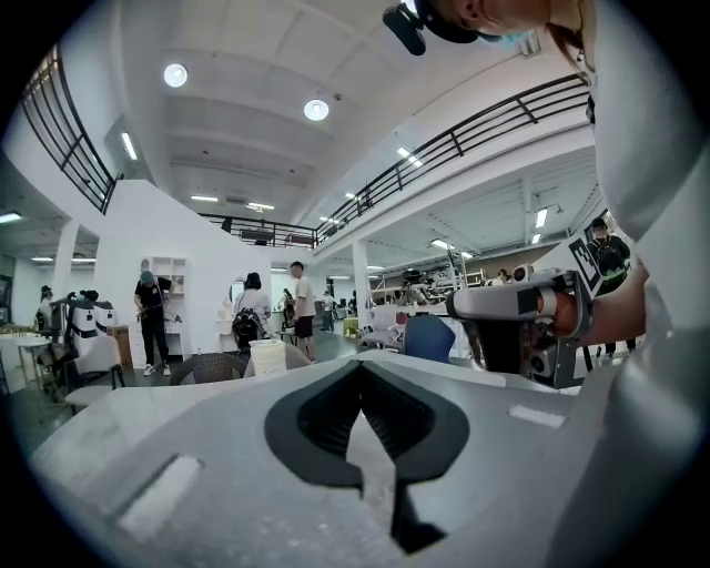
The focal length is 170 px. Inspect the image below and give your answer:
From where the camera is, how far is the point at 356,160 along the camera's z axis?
14.010ft

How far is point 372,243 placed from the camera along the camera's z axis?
4776mm

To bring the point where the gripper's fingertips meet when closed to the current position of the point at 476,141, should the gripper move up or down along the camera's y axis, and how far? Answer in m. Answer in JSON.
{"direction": "up", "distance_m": 2.367}

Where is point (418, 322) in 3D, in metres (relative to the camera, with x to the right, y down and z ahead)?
(0.489, 0.352, 1.282)

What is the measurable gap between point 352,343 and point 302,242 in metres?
3.877

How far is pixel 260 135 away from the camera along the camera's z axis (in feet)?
12.293

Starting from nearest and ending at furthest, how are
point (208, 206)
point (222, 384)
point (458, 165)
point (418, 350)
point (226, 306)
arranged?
1. point (222, 384)
2. point (418, 350)
3. point (458, 165)
4. point (226, 306)
5. point (208, 206)

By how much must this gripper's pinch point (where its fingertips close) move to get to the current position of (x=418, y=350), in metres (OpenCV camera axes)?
(0.444, 0.479, 1.041)

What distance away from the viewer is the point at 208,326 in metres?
2.365

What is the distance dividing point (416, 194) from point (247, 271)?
11.709ft

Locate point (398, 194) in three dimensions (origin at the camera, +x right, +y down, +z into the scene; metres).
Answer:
(0.741, -1.531, 2.817)

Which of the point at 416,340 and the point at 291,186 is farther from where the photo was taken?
the point at 291,186

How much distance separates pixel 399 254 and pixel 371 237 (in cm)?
232.8

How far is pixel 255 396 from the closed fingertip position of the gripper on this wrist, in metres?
0.528

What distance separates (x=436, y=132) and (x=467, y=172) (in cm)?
377.9

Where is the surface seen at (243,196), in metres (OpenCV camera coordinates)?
(-5.090, -3.643, 6.163)

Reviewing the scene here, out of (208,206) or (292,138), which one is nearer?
(292,138)

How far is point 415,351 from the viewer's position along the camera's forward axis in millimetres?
1147

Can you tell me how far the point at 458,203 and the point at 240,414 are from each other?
3.255 metres

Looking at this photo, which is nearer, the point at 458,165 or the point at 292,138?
the point at 458,165

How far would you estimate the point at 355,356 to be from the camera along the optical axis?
762 millimetres

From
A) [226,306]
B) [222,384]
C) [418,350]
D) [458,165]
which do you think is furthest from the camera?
[226,306]

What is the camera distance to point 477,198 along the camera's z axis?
2530 mm

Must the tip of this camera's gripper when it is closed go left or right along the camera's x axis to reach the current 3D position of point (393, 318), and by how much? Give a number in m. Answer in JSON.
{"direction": "right", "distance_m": 0.559}

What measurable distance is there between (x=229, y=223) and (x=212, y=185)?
9.841 ft

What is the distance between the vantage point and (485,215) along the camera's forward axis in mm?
3155

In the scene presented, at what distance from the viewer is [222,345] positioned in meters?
2.416
